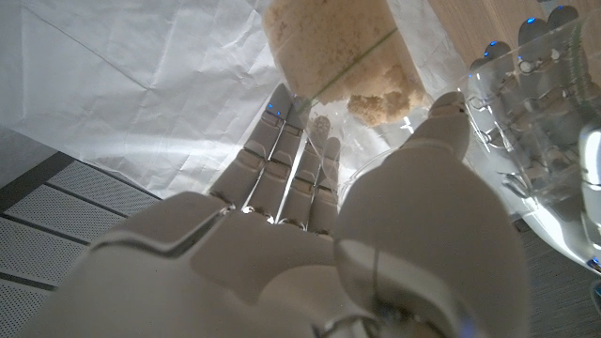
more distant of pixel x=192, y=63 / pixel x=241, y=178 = pixel x=192, y=63
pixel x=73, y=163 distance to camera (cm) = 116.3
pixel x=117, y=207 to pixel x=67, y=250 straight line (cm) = 26.1
